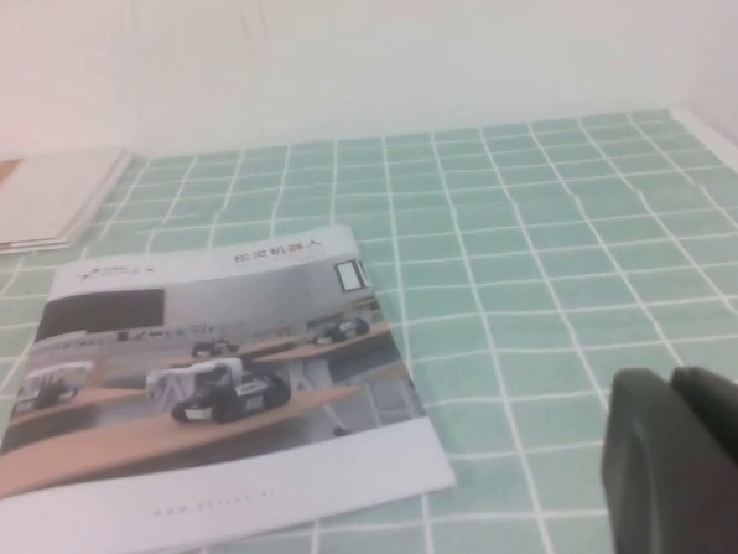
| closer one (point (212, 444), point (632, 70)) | point (212, 444) |
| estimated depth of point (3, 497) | 35 centimeters |
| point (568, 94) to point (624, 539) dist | 70 centimeters |
